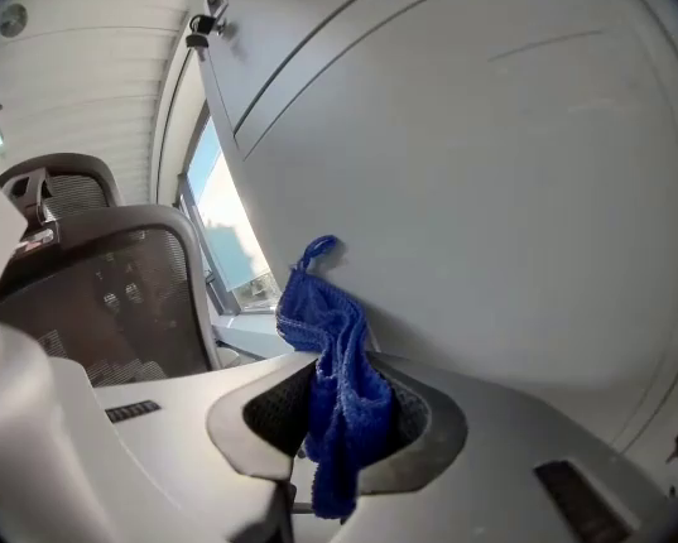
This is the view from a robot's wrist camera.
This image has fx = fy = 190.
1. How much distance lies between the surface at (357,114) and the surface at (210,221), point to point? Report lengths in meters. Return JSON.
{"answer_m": 2.86}
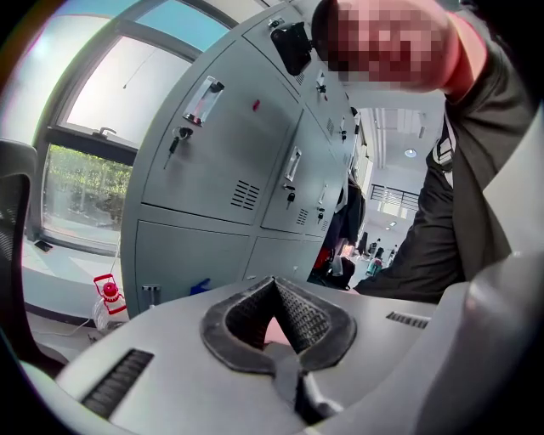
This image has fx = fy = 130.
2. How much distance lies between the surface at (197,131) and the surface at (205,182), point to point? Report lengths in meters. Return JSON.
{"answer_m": 0.10}
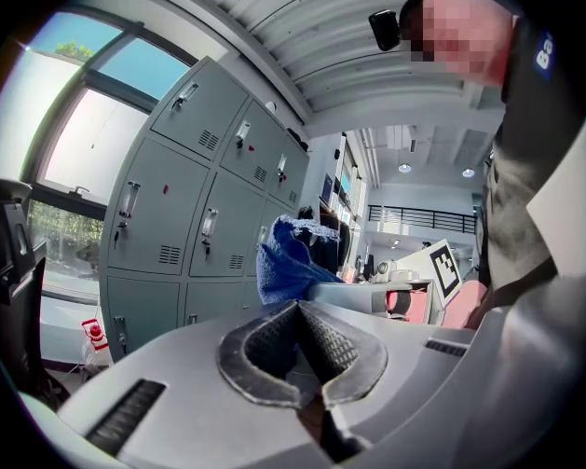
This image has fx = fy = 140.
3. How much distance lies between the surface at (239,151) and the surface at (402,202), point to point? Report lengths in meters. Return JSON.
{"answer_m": 6.35}
